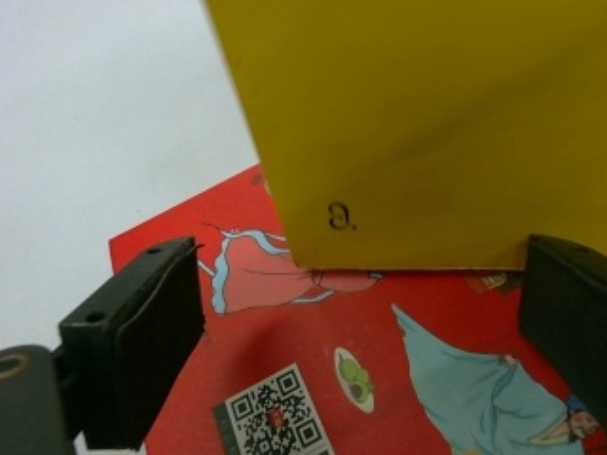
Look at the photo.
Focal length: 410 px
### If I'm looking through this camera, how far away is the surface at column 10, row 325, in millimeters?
155 millimeters

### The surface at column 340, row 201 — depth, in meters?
0.10 meters

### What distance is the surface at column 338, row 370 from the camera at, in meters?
0.10 meters

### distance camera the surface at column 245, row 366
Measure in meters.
0.11 meters

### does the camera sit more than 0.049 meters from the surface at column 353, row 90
yes

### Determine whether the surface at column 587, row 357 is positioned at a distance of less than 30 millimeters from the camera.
no

